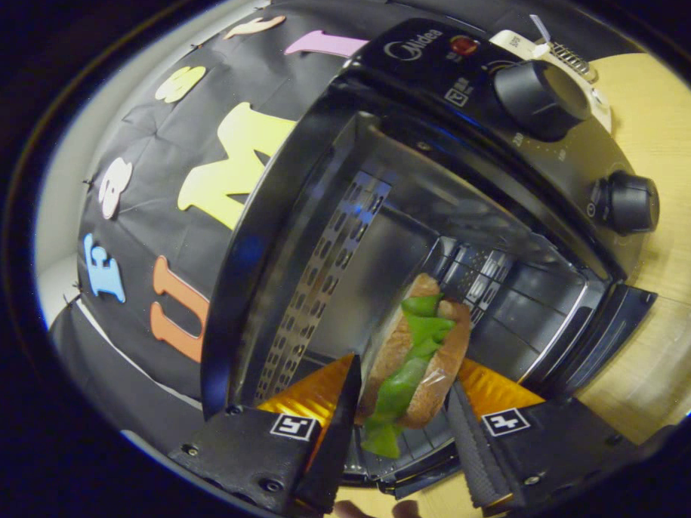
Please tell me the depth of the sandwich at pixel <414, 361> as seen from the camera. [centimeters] 9.5 cm
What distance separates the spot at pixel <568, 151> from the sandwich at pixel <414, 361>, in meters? 0.117 m
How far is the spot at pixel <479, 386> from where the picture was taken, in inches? 3.1 in
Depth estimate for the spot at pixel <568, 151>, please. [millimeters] 50 mm
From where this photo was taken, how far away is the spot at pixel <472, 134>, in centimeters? 5.7 cm
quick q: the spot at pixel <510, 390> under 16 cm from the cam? yes
